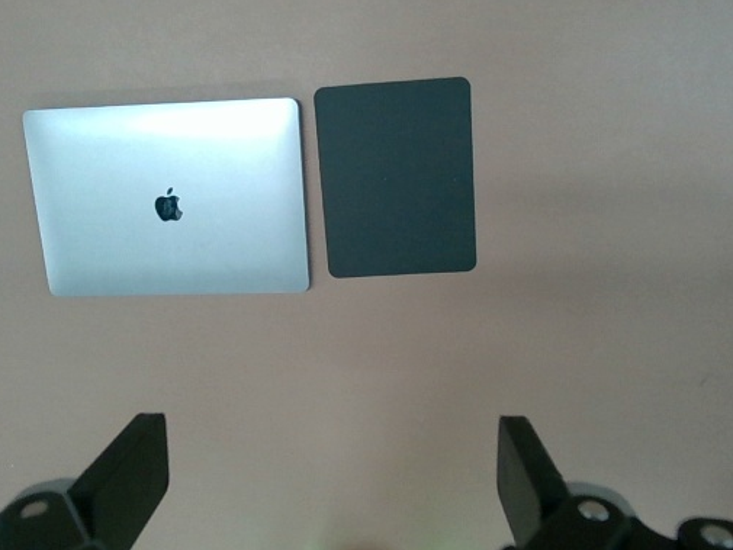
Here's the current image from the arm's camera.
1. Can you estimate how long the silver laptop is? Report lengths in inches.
I'd guess 12.0 in.
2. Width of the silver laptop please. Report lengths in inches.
Around 8.3 in, I'd say.
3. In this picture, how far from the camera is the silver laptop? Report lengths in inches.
Depth: 24.3 in.
